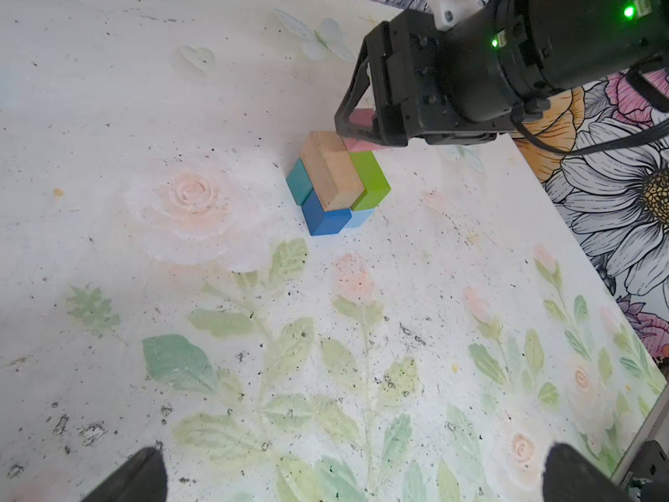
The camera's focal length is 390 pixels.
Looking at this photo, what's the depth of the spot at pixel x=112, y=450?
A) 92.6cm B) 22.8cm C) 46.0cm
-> B
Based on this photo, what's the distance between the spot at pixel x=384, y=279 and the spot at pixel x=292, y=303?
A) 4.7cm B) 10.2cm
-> B
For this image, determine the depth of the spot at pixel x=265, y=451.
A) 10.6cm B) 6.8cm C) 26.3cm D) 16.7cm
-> C
